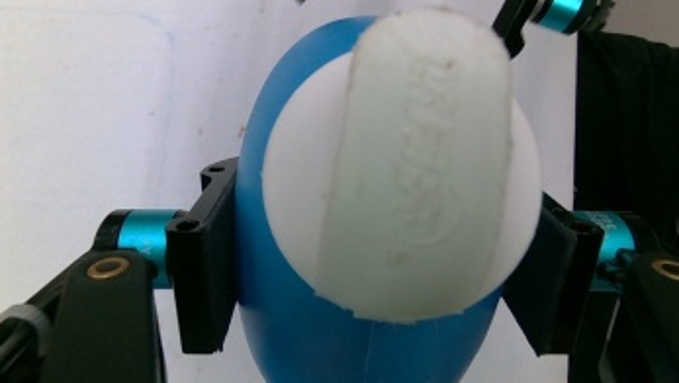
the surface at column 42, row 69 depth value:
311 mm.
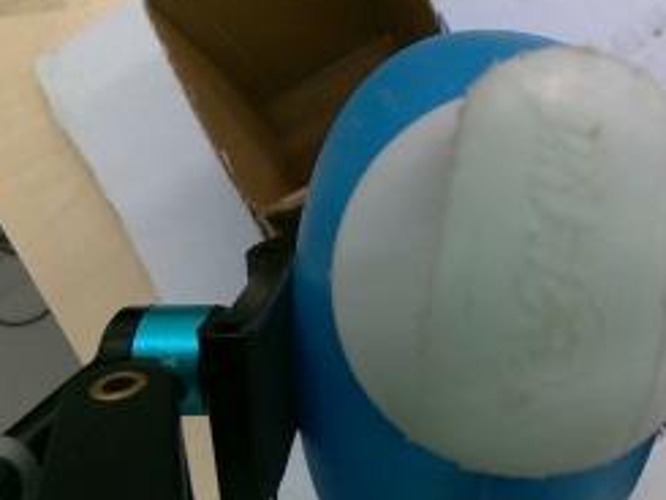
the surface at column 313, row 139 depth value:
379 mm.
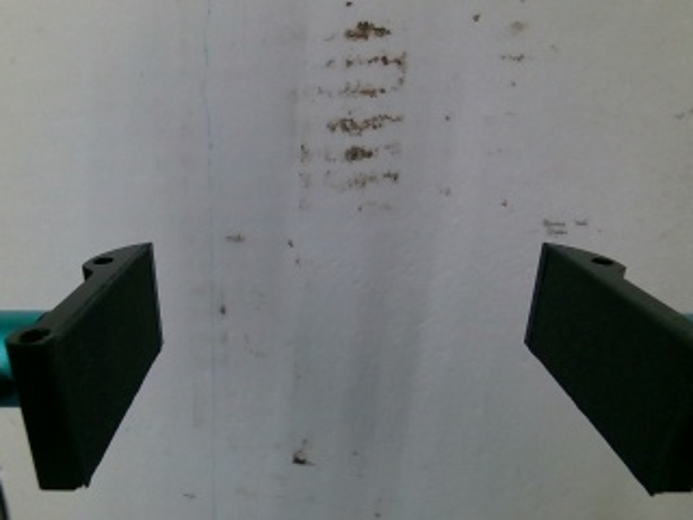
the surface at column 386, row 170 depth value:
187 mm.
